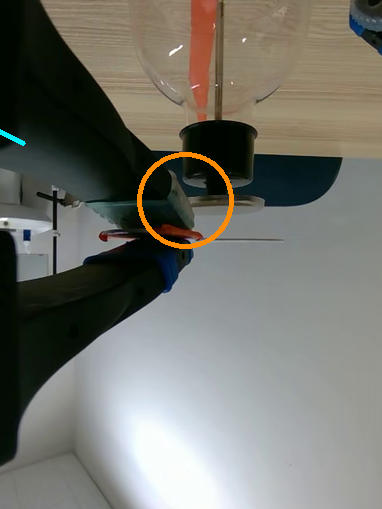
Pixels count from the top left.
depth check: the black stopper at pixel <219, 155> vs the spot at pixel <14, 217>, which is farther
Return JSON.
{"result": "spot at pixel <14, 217>"}
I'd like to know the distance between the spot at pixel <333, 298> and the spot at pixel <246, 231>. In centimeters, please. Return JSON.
{"result_cm": 43}
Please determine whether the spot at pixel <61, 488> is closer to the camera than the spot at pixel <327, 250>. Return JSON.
{"result": false}
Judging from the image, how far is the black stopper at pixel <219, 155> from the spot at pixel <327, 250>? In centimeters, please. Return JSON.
{"result_cm": 102}
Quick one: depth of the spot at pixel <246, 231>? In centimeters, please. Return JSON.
{"result_cm": 134}
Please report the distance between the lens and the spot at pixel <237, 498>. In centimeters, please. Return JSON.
{"result_cm": 132}
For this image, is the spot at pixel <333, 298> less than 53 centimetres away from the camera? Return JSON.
{"result": false}
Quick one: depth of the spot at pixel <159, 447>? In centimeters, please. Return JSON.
{"result_cm": 172}
